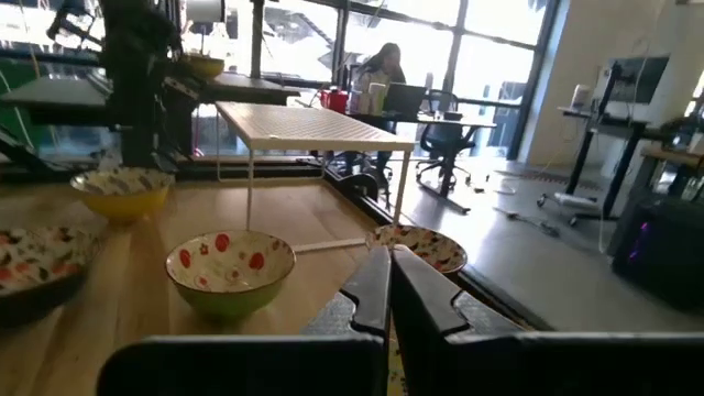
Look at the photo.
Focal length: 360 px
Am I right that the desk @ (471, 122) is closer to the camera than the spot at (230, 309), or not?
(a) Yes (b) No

(b) No

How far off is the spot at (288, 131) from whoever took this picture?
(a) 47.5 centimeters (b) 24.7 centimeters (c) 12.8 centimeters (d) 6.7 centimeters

(a) 47.5 centimeters

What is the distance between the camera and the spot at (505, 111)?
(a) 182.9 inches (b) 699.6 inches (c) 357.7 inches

(a) 182.9 inches

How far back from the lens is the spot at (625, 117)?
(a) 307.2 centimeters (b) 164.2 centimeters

(a) 307.2 centimeters

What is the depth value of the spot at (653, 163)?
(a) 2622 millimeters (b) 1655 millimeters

(a) 2622 millimeters

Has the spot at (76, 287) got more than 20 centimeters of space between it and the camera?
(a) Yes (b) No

(a) Yes

